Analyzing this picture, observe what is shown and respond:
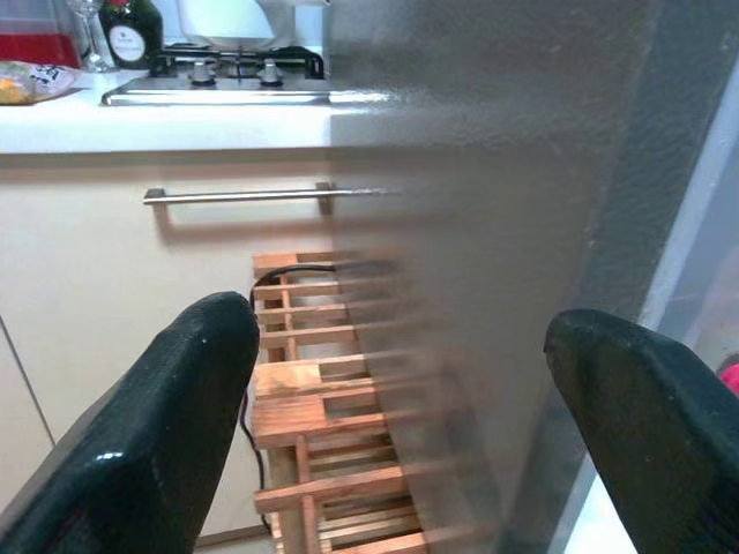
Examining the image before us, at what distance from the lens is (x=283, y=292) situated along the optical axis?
491 mm

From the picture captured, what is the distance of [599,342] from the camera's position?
8.2cm

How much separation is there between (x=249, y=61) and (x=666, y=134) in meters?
0.713

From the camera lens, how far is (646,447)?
6.9 centimetres

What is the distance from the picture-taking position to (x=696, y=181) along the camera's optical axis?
0.335 feet

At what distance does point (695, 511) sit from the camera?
0.198ft

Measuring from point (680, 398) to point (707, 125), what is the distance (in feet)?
0.210

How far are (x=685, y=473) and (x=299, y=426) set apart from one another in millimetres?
288

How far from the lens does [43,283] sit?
1.700 feet

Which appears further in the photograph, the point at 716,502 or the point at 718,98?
the point at 718,98

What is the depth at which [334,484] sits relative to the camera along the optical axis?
287mm

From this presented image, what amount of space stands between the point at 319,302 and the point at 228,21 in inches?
19.92

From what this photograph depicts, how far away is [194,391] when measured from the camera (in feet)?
0.223

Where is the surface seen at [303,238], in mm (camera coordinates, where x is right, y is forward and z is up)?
(-85, 564, 51)

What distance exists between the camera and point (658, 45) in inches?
3.53

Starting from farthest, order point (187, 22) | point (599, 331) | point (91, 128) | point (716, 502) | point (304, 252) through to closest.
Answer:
point (187, 22), point (304, 252), point (91, 128), point (599, 331), point (716, 502)

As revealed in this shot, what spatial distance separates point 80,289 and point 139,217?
0.115m

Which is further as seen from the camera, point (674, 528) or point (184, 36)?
point (184, 36)

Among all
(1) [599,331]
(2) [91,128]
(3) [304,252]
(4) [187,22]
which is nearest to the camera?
(1) [599,331]

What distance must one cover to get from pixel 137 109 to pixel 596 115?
490mm

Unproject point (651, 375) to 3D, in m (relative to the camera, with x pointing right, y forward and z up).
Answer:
(0.041, 0.068, -0.014)

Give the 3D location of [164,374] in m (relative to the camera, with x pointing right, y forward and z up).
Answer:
(-0.029, 0.065, -0.013)

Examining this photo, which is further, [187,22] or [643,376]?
[187,22]
